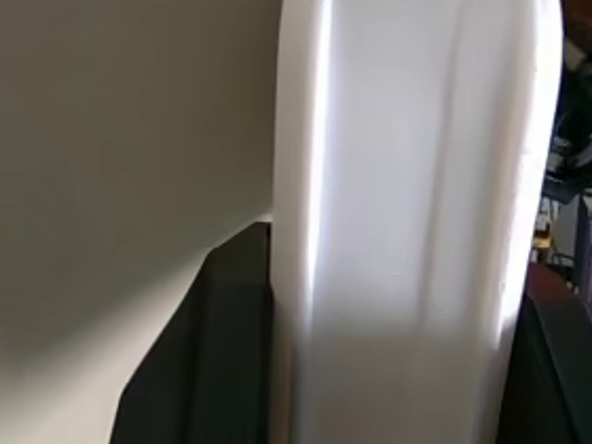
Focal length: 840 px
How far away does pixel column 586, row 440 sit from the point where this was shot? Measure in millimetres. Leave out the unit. 85
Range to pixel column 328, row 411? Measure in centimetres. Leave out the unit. 10.3
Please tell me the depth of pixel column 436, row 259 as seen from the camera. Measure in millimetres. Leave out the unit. 95
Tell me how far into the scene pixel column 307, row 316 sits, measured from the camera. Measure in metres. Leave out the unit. 0.099
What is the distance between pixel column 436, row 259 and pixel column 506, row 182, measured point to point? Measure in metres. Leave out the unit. 0.012
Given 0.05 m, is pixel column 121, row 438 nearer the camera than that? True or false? false
